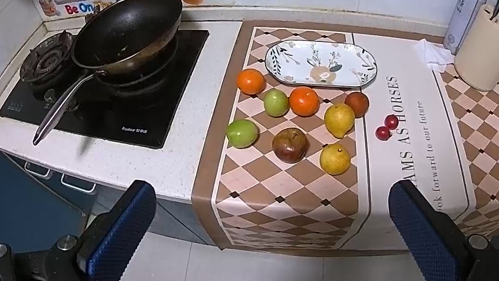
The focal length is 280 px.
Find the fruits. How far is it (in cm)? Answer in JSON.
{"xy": [291, 144], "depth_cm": 50.7}
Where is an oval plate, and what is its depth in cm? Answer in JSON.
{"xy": [321, 65], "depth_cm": 70.1}
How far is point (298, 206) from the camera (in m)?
0.479
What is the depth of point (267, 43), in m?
0.771
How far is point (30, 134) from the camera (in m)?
0.580
